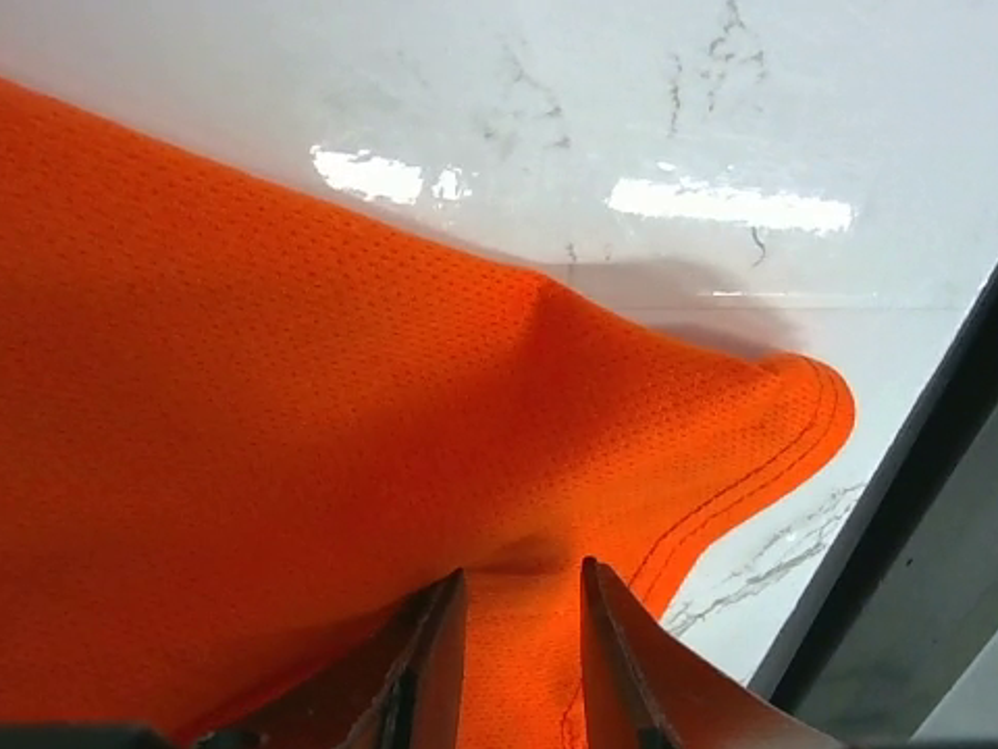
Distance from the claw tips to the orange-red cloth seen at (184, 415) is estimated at 7 cm.
